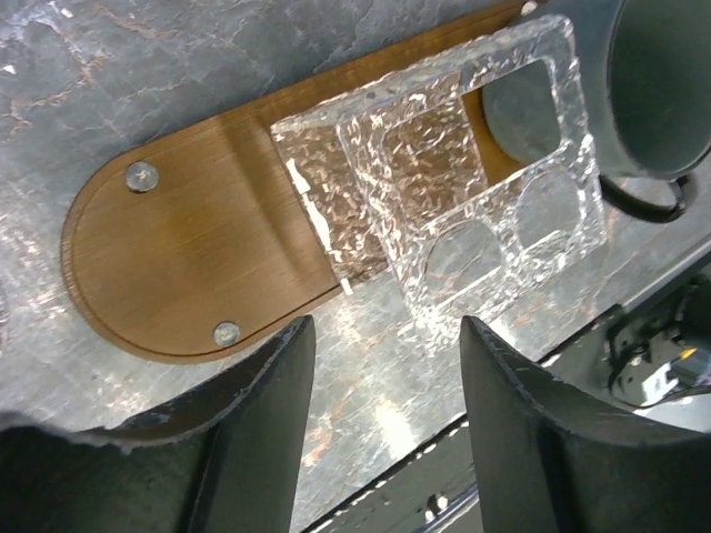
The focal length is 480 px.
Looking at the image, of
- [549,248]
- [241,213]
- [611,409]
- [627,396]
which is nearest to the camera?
[611,409]

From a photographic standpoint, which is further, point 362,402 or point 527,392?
point 362,402

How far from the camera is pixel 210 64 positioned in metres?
0.226

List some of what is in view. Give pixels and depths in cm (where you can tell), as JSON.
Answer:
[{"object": "dark wooden tray", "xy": [192, 257], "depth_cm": 21.6}, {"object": "clear glass holder", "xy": [449, 189]}]

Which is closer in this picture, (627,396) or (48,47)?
(48,47)

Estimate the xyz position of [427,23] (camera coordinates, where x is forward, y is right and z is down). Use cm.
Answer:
(26.3, 4.0, -13.4)

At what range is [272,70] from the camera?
0.237 metres

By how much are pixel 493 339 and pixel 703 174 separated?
1.319 feet

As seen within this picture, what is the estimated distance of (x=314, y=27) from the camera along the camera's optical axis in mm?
240

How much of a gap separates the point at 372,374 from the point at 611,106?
199 millimetres

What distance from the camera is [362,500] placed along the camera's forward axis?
31.9cm

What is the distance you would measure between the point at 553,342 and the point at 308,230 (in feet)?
0.760

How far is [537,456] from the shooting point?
6.7 cm

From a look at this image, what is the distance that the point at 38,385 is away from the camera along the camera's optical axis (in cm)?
22.7

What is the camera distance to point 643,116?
24.3 cm

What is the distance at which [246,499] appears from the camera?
0.254ft

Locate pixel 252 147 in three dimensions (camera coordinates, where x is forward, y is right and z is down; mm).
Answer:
(215, -45, -53)

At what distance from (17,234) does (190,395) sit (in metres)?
0.169
